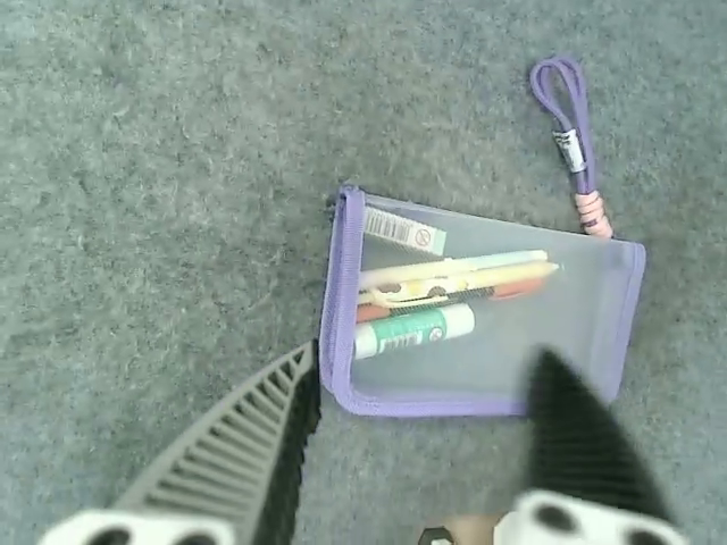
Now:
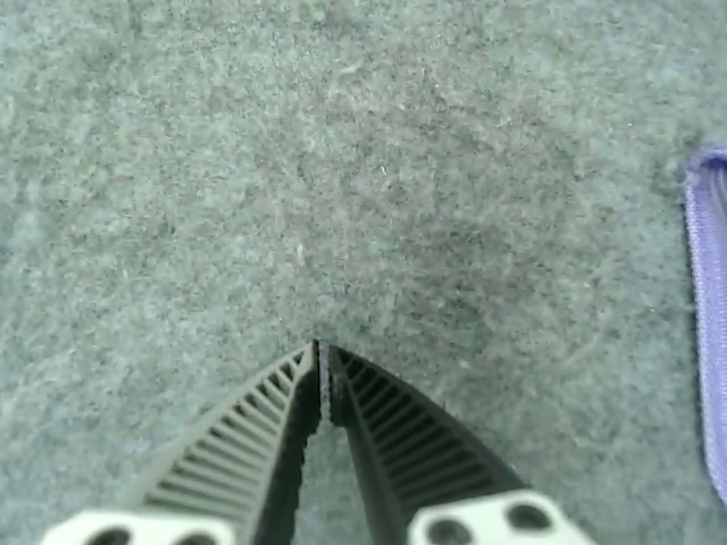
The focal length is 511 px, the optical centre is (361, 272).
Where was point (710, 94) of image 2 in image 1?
[365, 146]
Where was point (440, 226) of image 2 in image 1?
[178, 225]
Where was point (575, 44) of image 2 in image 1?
[284, 105]
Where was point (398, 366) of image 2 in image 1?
[144, 311]
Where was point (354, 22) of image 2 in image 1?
[126, 73]
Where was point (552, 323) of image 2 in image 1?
[245, 286]
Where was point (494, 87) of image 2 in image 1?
[224, 132]
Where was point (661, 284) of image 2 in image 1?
[313, 266]
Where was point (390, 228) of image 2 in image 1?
[144, 225]
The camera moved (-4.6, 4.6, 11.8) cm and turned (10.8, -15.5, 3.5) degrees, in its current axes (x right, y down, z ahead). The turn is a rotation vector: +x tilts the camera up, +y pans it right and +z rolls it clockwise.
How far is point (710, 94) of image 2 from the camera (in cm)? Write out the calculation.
Same point in image 1: (365, 146)
Lens distortion: small
With the camera's turn undone = (365, 146) rotated by (-10.8, 15.5, -3.5) degrees = (500, 238)
Disparity in x = 500 - 710 = -210 px
Pixels from centre = 500 - 361 = 139 px
Depth = (focal length · move right - pixels from centre · move ahead) / disparity = (511 · (-4.6) - 139 · 11.8) / (-210) = (-2350.6 - 1640.2) / (-210) = -3990.8 / (-210) = 19.0 cm
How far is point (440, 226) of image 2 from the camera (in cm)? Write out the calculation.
Same point in image 1: (178, 225)
Lens distortion: small
With the camera's turn undone = (178, 225) rotated by (-10.8, 15.5, -3.5) degrees = (324, 329)
Disparity in x = 324 - 440 = -116 px
Pixels from centre = 324 - 361 = -37 px
Depth = (focal length · move right - pixels from centre · move ahead) / disparity = (511 · (-4.6) - (-37) · 11.8) / (-116) = (-2350.6 - (-436.6)) / (-116) = -1914 / (-116) = 16.5 cm
